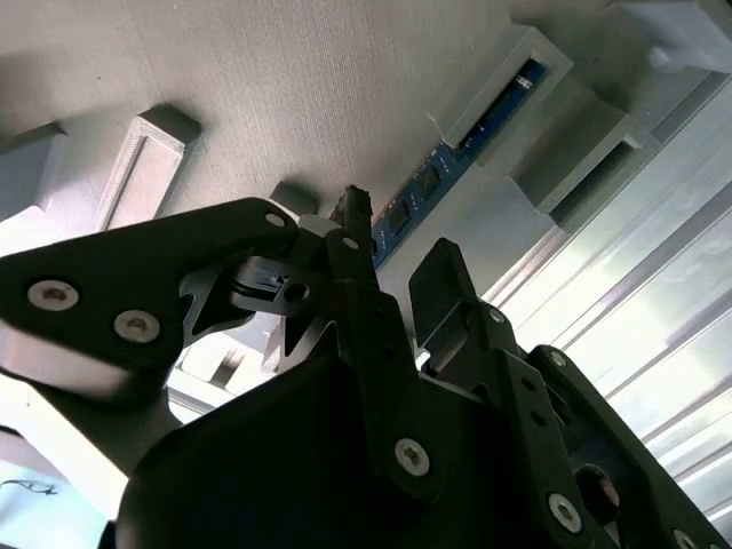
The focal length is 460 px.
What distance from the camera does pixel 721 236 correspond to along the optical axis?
0.557 ft

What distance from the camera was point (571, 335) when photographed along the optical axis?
19.7cm

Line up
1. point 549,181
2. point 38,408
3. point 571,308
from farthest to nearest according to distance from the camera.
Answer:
point 571,308 → point 549,181 → point 38,408

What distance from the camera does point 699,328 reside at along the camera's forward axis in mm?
193

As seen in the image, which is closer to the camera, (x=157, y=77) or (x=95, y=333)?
(x=95, y=333)

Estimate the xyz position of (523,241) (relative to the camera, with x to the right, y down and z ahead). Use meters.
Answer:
(0.059, -0.011, 0.169)

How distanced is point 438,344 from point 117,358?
0.09 metres

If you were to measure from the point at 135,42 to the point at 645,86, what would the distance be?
0.520 ft

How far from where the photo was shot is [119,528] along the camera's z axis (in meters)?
0.05

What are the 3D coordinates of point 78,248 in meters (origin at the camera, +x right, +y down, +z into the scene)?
(-0.049, -0.004, 0.077)

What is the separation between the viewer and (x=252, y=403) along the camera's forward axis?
0.231ft

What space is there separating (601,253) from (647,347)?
0.188 ft

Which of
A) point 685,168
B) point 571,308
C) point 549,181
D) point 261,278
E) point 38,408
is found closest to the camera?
point 38,408

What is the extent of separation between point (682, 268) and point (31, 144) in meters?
0.24

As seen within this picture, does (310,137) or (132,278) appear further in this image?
(310,137)

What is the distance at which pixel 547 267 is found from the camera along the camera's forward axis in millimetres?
181

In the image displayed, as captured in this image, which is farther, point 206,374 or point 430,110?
point 206,374

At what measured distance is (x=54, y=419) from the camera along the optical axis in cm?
6.3

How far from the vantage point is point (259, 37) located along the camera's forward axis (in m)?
0.14

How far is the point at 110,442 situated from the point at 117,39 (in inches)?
5.03

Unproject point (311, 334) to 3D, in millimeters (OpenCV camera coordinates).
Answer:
(-12, 14, 103)

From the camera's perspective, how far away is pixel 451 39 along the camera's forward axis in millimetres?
135

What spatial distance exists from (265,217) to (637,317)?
165 millimetres
